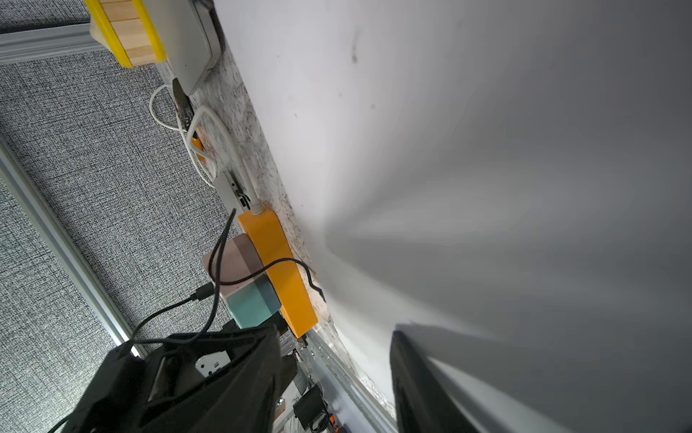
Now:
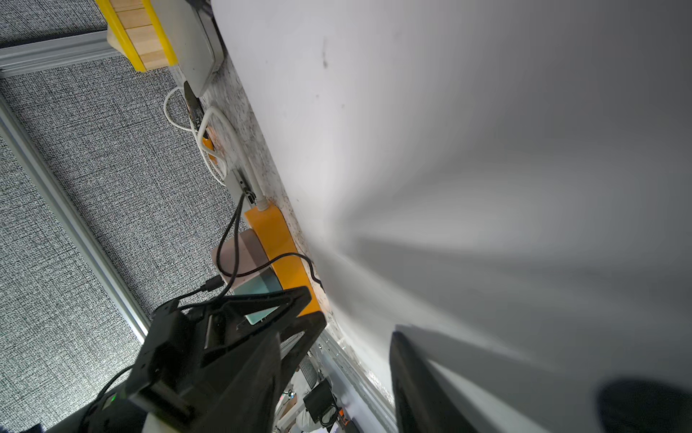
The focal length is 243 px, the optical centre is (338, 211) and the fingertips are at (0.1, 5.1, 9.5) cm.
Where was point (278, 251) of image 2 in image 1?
[273, 257]
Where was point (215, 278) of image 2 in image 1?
[206, 286]
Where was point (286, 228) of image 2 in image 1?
[282, 233]
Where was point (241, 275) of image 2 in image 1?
[234, 283]
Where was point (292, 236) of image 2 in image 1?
[288, 241]
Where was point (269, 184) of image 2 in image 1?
[264, 187]
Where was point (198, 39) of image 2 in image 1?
[192, 33]
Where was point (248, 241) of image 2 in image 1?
[242, 246]
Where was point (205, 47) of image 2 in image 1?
[201, 42]
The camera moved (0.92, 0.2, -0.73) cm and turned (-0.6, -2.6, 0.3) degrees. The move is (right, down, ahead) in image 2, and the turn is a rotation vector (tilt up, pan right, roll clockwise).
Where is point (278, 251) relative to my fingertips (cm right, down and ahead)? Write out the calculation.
Match in image 1: (273, 257)
Lens distortion: small
Corrected for the turn = (273, 257) rotated by (0.6, 2.6, -0.3) degrees = (285, 254)
Shift in x = 285 - 278 = 7 px, too small to triangulate
Depth by eye ~ 27.0 cm
Right of the camera ~ -6.7 cm
Down from the camera ~ 4.2 cm
From the fingertips = (right, down, depth) - fingertips = (-6.7, 4.2, 27.0) - (0.1, 5.1, 9.5) = (-6.8, -0.9, 17.5) cm
Between the fingers? no
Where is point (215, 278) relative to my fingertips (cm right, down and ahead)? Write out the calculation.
Match in image 1: (206, 286)
Lens distortion: small
Corrected for the turn = (206, 286) rotated by (0.6, 2.6, -0.3) degrees = (221, 282)
Shift in x = 221 - 215 = 6 px, too small to triangulate
Depth by eye ~ 26.2 cm
Right of the camera ~ -13.3 cm
Down from the camera ~ 6.7 cm
From the fingertips = (right, down, depth) - fingertips = (-13.3, 6.7, 26.2) - (0.1, 5.1, 9.5) = (-13.4, 1.6, 16.7) cm
Between the fingers? no
